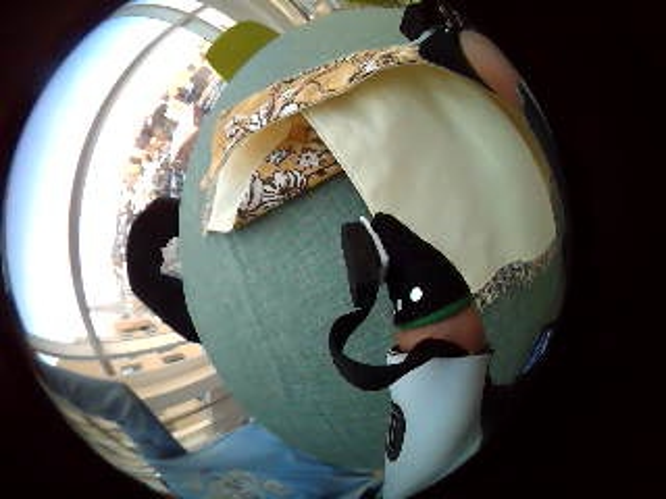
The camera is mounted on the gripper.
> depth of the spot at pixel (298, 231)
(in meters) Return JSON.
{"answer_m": 0.149}
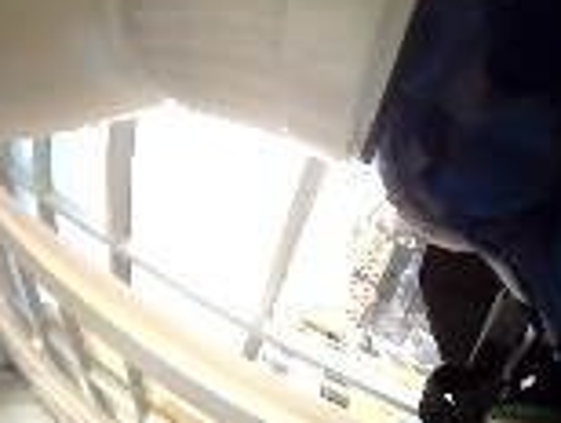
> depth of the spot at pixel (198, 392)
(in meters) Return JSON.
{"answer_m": 1.113}
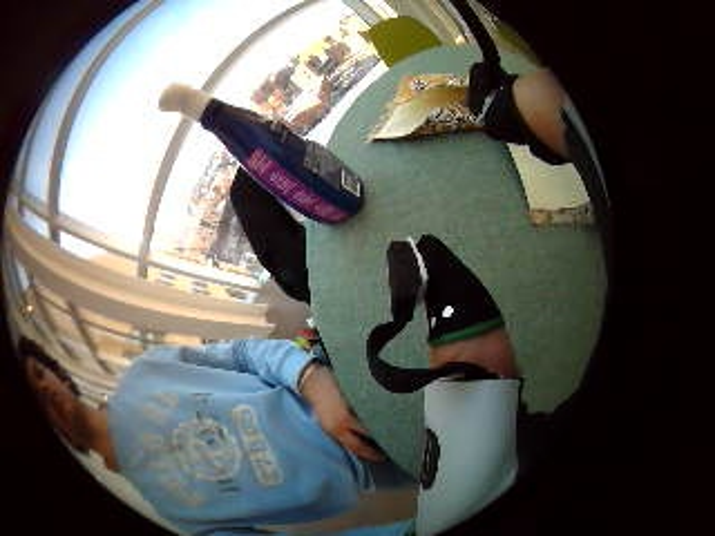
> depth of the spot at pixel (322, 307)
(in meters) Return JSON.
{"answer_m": 0.248}
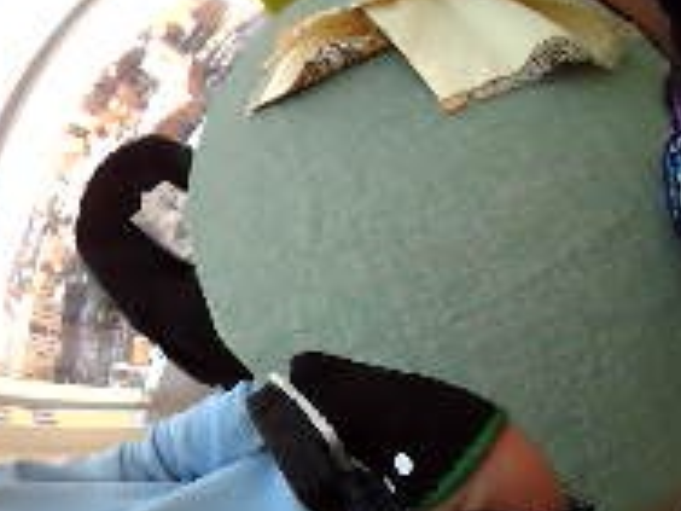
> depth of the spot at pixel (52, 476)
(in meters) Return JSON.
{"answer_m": 0.139}
